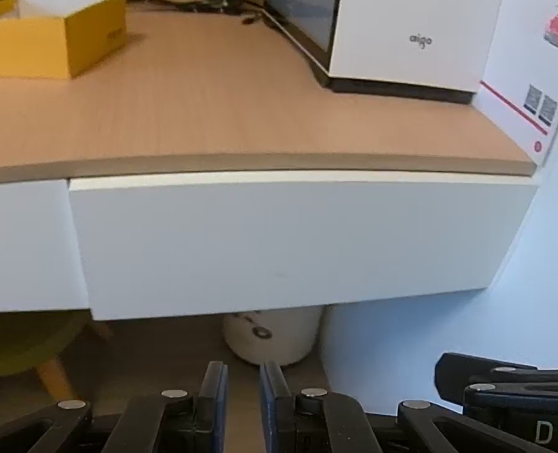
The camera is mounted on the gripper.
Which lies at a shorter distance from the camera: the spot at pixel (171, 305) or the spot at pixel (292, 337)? the spot at pixel (171, 305)
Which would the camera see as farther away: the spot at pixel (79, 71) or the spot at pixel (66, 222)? the spot at pixel (79, 71)
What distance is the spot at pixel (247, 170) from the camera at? approx. 38.9 centimeters
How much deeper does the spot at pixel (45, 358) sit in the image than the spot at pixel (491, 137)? approx. 26.9 centimeters
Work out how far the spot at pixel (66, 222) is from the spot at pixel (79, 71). approx. 22.1 centimeters
